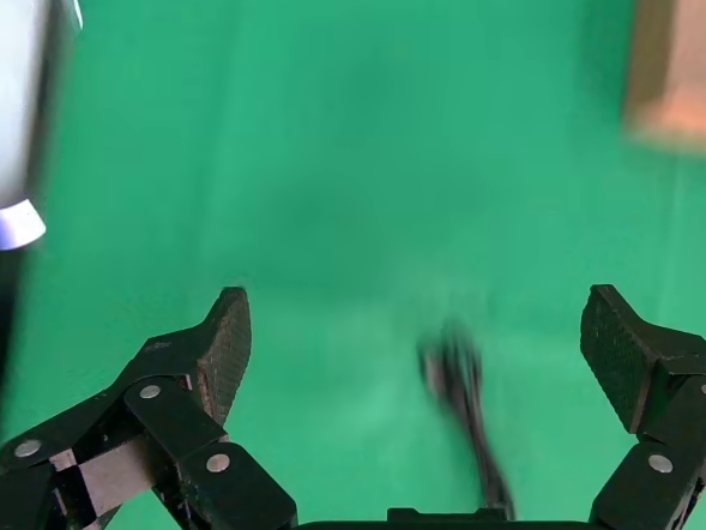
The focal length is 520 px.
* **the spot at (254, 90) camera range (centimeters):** 33.7
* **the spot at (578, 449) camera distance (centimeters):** 36.7
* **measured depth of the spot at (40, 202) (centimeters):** 31.8
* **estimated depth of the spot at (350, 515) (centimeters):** 34.4
